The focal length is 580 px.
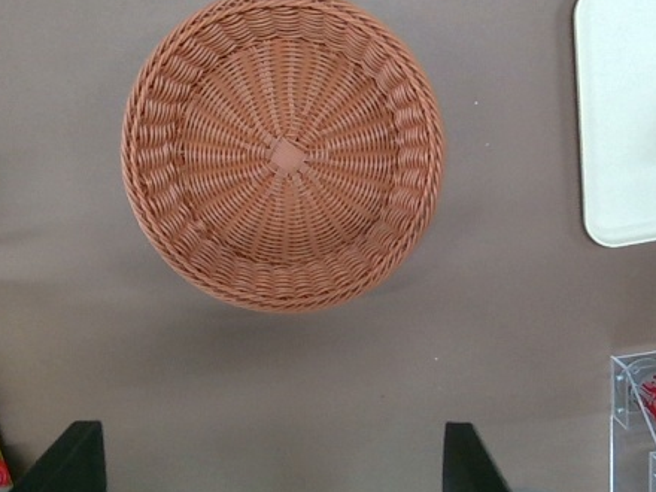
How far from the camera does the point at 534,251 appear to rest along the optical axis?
612mm

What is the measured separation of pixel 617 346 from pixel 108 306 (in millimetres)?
558

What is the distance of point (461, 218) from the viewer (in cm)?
60.0

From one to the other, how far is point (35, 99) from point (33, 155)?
0.055 m

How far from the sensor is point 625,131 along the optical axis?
0.583 m

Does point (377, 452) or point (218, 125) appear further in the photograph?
point (377, 452)

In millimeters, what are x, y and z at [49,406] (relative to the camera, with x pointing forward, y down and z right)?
(635, 178, -308)

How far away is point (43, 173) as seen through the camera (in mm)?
573

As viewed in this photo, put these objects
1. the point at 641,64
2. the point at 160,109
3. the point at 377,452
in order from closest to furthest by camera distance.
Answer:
the point at 160,109 < the point at 641,64 < the point at 377,452

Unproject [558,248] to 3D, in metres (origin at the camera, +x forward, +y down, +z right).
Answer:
(0.613, 0.002, 0.243)

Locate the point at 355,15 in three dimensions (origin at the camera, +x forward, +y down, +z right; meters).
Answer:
(0.497, -0.198, 0.024)

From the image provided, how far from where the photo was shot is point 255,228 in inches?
22.90

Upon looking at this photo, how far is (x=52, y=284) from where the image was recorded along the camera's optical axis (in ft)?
1.971

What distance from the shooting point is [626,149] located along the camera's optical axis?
1.927ft

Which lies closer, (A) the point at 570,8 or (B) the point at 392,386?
(A) the point at 570,8

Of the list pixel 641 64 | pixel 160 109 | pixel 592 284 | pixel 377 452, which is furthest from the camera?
pixel 377 452

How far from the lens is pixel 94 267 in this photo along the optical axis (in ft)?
1.963

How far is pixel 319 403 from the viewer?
0.645 metres

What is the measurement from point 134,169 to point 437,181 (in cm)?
27.5

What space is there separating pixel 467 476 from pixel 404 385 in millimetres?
535

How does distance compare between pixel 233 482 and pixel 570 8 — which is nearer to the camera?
pixel 570 8

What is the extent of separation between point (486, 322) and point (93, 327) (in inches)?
16.69

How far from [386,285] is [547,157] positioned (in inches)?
8.26
